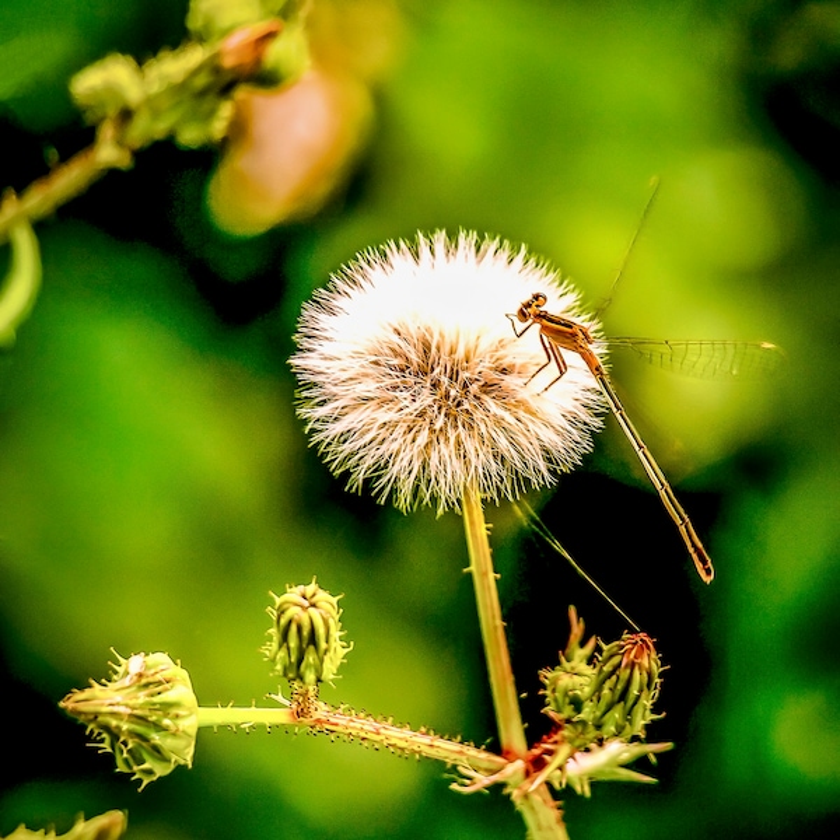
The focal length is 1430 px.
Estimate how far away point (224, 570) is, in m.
0.138
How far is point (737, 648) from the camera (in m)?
0.141
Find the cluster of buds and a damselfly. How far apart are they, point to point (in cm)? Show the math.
Cluster of buds: at (598, 711), depth: about 10.8 cm
Damselfly: at (662, 356), depth: about 13.9 cm
Gap in the image plane: about 3.0 cm
Depth gap = 13.9 - 10.8 = 3.1 cm
Total distance = sqrt(gap in the image plane^2 + depth gap^2) = sqrt(3.0^2 + 3.1^2) = 4.3 cm
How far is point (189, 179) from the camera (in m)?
0.136
